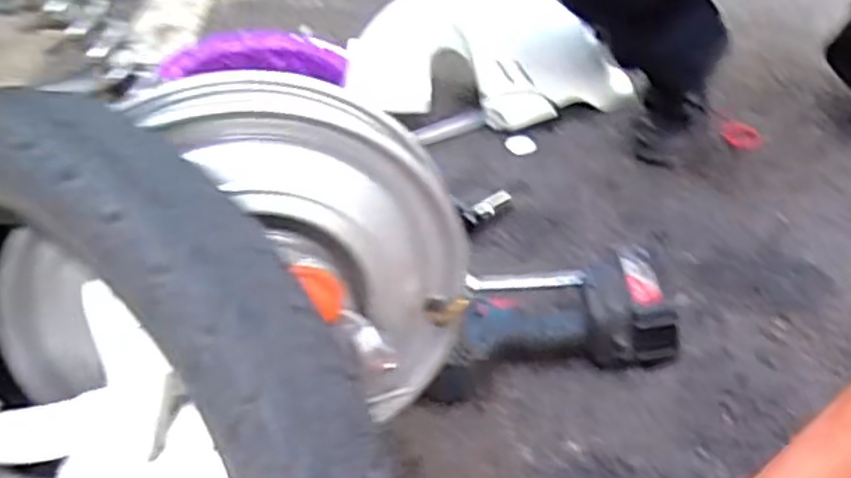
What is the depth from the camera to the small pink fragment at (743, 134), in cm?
108.6
